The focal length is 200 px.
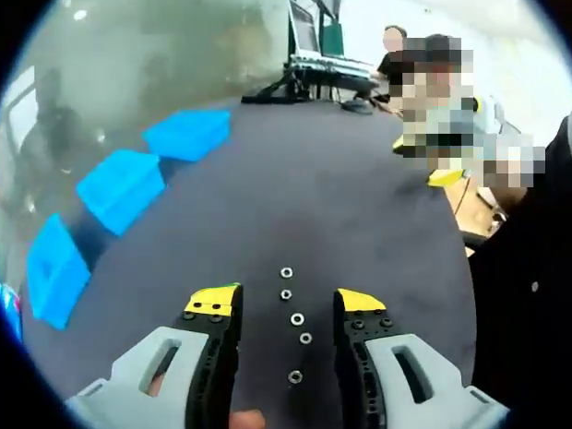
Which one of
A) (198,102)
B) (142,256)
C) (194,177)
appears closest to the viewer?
(142,256)

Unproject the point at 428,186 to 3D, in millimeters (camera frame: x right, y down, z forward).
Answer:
(227, -42, 251)

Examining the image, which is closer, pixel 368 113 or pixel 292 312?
pixel 292 312

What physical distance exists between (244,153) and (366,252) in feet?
0.799

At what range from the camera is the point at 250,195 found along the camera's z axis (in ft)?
0.782

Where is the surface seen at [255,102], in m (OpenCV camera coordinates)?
(-0.101, -0.353, 0.545)

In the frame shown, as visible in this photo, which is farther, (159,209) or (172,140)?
(172,140)

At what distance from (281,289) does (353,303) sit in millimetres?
81

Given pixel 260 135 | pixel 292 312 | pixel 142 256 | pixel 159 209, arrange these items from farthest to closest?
pixel 260 135
pixel 159 209
pixel 142 256
pixel 292 312

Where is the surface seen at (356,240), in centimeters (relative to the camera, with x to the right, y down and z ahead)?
(7.1, 2.7, 18.8)

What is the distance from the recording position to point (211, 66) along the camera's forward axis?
519mm

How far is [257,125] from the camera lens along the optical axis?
1.322 feet

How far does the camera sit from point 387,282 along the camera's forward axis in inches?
6.02

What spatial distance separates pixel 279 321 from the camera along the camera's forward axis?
0.446 ft

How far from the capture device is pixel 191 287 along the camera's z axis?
15.3 centimetres

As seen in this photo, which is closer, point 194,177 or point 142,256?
point 142,256

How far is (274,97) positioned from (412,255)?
560 millimetres

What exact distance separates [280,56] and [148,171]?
1020mm

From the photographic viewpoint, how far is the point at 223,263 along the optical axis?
0.173 metres

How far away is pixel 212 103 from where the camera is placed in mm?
591

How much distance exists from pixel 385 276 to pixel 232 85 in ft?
2.711

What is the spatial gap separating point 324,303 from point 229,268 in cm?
8.9

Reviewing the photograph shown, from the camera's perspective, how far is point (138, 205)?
0.213 metres
